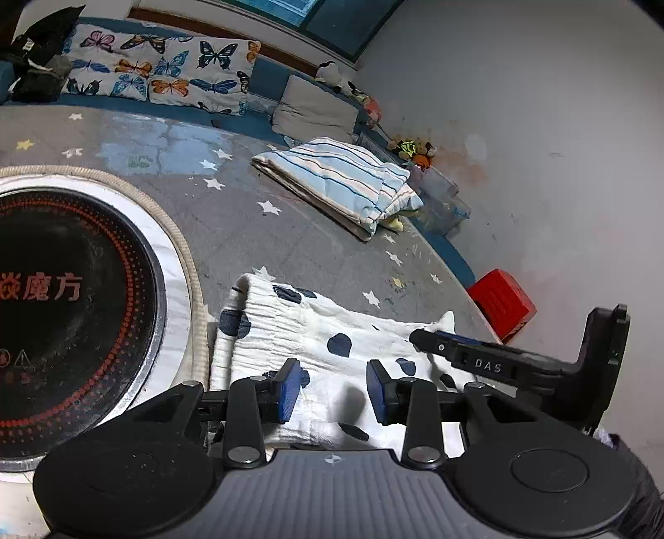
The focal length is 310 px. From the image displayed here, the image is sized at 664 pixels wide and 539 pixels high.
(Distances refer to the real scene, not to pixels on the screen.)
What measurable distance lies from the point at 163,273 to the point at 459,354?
0.24 m

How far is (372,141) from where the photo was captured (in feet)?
6.77

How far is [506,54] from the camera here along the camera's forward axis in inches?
54.44

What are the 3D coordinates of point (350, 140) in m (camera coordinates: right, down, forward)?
(0.100, -1.061, 2.009)

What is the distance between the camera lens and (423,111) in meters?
1.95

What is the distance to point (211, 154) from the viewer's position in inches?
13.89

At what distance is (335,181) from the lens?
41.7cm

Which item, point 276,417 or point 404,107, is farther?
point 404,107

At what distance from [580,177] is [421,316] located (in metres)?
1.61

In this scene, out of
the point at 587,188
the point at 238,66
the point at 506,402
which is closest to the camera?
the point at 506,402

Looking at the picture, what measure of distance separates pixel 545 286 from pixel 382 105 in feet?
6.20

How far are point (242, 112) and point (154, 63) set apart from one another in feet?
2.10

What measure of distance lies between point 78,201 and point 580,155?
1961 mm

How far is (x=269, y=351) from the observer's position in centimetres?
15.6

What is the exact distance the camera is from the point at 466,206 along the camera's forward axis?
68.94 inches

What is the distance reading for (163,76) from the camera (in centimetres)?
114.2

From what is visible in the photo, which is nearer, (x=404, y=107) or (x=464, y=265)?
(x=464, y=265)

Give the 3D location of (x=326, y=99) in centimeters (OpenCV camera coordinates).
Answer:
(-6.7, -127.9, 178.6)

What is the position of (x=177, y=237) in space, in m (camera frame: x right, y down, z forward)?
(-0.132, -0.043, 0.230)

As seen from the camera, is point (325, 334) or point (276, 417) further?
point (325, 334)

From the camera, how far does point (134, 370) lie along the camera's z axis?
144mm

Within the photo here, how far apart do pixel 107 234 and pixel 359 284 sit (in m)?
0.25

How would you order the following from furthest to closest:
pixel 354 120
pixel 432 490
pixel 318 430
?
1. pixel 354 120
2. pixel 318 430
3. pixel 432 490
